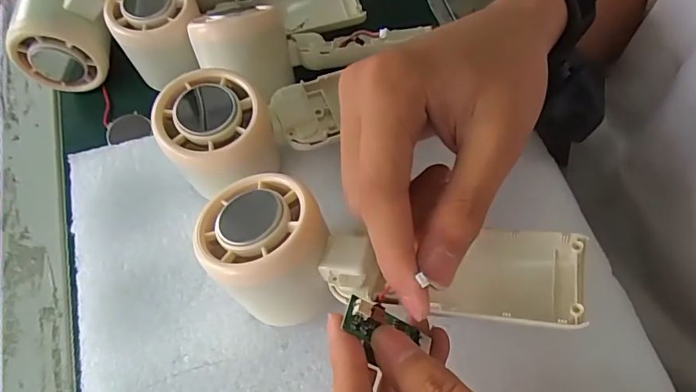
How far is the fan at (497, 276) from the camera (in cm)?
20.3
